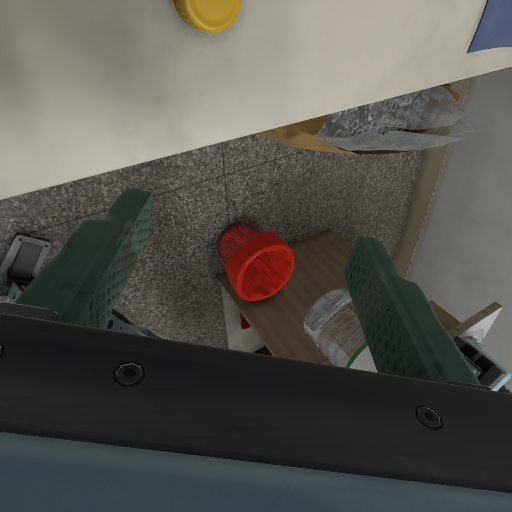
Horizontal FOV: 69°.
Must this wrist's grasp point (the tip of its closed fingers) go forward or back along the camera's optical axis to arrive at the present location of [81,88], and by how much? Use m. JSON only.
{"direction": "forward", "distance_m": 0.022}

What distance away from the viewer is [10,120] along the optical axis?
16.7cm

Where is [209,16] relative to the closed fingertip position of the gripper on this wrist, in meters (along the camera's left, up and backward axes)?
(0.021, 0.103, -0.021)

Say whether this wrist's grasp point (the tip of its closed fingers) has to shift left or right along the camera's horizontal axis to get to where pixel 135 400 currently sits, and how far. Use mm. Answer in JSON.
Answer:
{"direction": "left", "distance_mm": 17}

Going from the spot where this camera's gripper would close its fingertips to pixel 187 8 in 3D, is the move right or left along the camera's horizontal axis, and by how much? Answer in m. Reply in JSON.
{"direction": "left", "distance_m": 0.030}

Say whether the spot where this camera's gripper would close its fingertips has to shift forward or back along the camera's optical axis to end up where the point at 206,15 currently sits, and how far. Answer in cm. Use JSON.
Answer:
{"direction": "forward", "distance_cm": 2.0}

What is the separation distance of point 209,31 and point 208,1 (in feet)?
0.039

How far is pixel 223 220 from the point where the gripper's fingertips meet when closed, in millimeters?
1230

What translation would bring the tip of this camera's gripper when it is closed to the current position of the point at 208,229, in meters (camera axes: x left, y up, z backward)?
(0.172, 0.088, -1.205)

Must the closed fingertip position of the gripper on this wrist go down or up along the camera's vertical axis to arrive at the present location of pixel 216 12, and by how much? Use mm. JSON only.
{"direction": "up", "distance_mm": 105}

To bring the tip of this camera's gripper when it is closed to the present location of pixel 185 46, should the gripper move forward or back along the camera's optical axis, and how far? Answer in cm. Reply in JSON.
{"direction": "forward", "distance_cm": 3.5}

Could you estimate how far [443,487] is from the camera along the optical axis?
0.054 metres

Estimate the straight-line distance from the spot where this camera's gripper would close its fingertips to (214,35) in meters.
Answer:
0.114

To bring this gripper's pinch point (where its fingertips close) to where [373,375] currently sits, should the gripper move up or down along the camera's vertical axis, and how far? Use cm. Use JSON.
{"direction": "down", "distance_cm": 3.1}

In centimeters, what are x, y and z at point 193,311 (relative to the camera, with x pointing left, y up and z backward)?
(26.2, -23.3, -156.2)

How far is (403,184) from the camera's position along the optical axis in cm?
184.0

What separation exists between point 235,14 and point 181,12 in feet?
0.084

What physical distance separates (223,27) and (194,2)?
17mm

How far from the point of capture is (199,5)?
16.9 centimetres

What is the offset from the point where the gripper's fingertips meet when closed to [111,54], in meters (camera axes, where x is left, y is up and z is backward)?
(0.066, 0.085, -0.021)
